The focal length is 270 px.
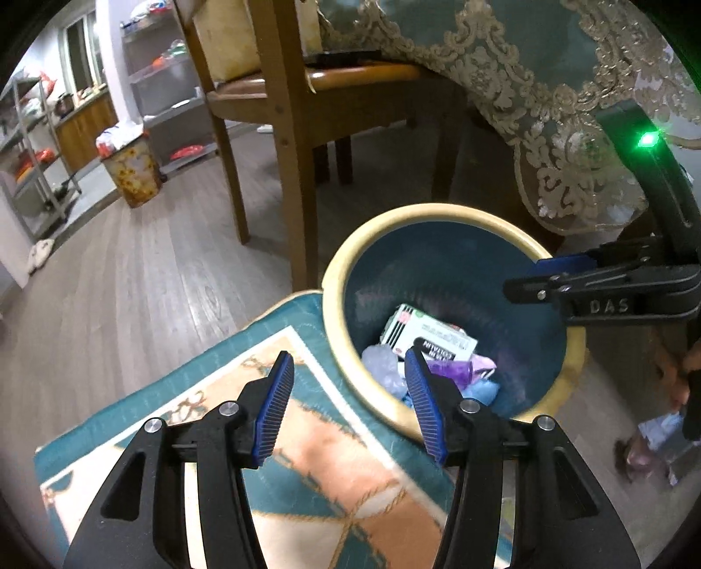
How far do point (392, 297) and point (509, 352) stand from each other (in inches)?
7.24

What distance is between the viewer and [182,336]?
19.56 inches

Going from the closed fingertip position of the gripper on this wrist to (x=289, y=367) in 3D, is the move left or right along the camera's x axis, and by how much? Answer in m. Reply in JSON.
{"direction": "left", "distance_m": 0.027}

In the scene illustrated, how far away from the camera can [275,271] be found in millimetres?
599

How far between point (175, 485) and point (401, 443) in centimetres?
16.3

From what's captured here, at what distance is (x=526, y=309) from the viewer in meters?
0.280

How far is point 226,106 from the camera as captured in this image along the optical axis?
0.981 feet

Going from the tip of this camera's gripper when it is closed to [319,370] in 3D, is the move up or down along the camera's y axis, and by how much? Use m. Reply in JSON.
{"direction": "down", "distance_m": 0.031}

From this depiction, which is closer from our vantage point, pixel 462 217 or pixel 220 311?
pixel 462 217

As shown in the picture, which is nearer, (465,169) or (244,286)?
(244,286)

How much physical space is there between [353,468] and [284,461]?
5.3 cm

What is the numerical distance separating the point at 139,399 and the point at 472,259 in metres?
0.419

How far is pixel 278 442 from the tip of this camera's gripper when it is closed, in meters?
0.112

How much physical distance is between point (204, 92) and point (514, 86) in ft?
1.731

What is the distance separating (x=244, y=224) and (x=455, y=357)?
56.2 centimetres

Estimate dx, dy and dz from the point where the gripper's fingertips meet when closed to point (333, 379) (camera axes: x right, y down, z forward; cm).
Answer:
(-1.5, 3.8, 7.6)

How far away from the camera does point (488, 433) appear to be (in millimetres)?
62

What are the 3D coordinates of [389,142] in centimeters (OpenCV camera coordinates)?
(16.2, -63.6, 103.6)

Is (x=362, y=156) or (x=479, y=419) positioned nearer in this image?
(x=479, y=419)

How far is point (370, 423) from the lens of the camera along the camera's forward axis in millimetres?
185

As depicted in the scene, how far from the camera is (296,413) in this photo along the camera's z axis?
192mm

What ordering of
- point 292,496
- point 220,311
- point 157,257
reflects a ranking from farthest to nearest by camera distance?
point 157,257 > point 220,311 > point 292,496

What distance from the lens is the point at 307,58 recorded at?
9.89 inches

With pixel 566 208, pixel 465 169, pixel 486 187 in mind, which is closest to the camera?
pixel 566 208

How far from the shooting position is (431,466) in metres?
0.162

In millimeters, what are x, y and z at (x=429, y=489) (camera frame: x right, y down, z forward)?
(57, 147, 151)

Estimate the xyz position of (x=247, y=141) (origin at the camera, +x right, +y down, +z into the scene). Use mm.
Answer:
(-525, -748, 1144)
